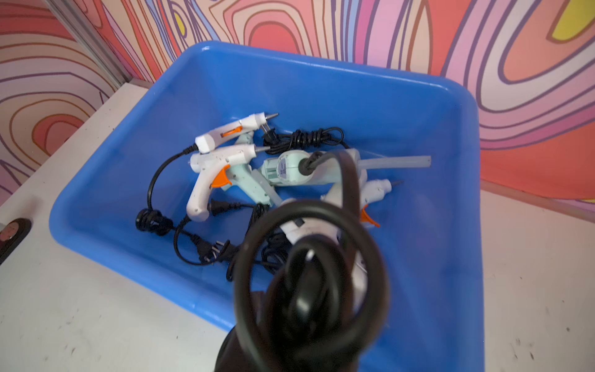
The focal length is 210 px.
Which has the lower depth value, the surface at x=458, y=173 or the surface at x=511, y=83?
The surface at x=458, y=173 is closer to the camera.
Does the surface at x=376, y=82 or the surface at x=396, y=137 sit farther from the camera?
The farther one is the surface at x=396, y=137.
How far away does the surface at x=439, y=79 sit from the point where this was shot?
That's 24.7 centimeters.
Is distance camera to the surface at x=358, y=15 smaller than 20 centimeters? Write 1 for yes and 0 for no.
0
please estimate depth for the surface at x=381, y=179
About 33.2 centimeters from the camera.
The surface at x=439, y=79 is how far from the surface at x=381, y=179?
Just about 14.2 centimeters.
